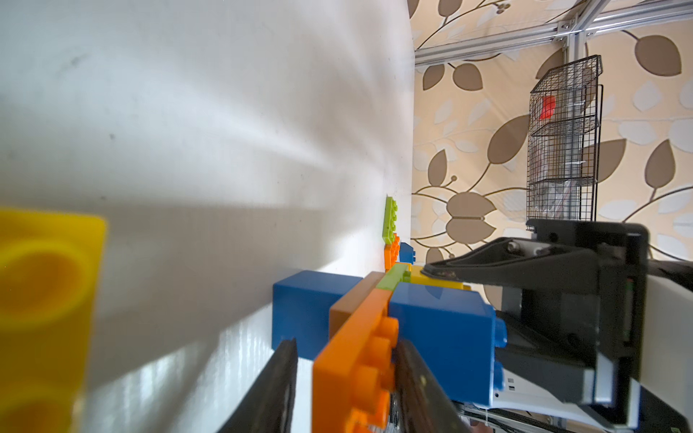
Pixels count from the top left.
Query: How far into the scene is the spot at x=563, y=341, counting from the camera (mm)? Just the number.
Result: 147
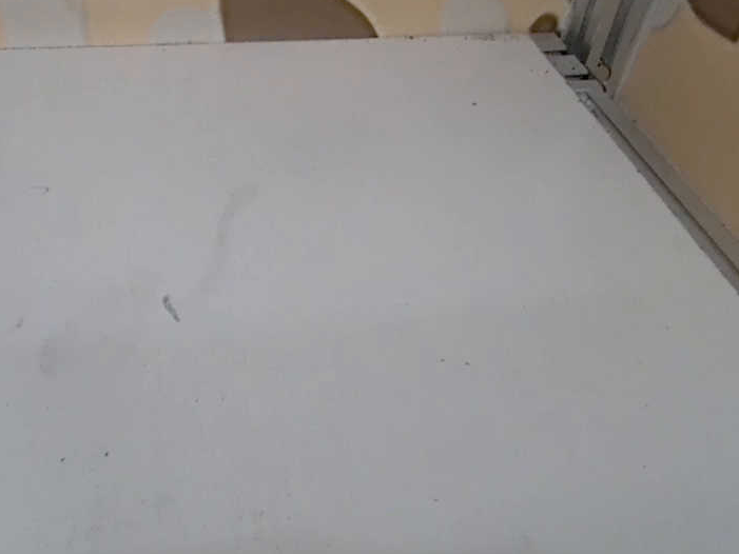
Query: How far into the scene is the spot at x=523, y=279, counting from the camera (mm)? Just the number.
Result: 313
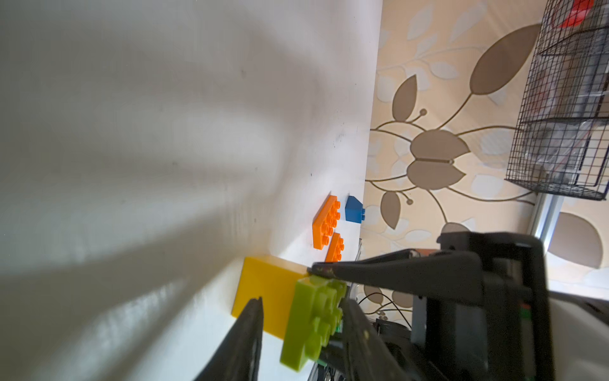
Query: How far into the scene is the spot at x=187, y=285, counting from the camera (mm)? Just the number.
Result: 91
